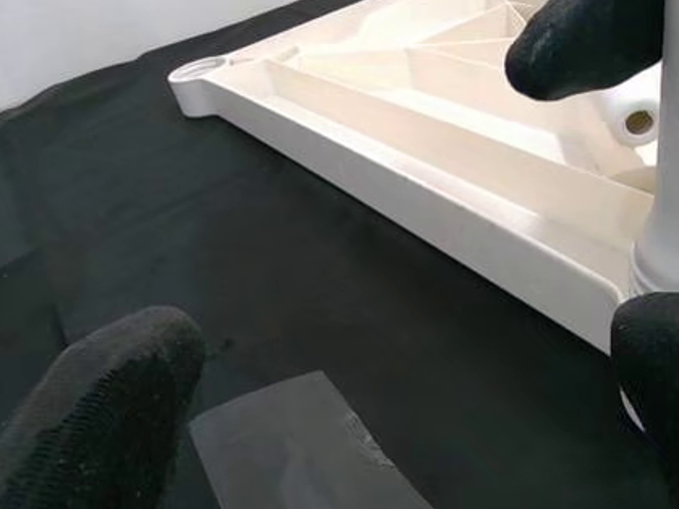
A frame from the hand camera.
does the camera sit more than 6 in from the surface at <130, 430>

No.

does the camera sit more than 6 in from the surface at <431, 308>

Yes.

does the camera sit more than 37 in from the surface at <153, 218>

No.

